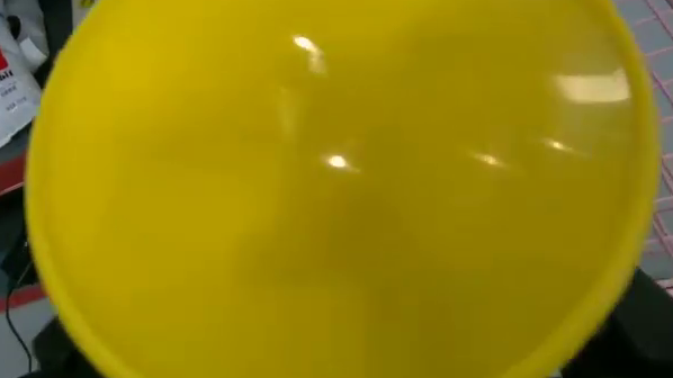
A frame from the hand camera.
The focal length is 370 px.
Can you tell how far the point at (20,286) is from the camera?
94.8 centimeters
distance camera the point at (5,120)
48.2 centimeters
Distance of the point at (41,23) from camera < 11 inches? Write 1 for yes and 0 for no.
0
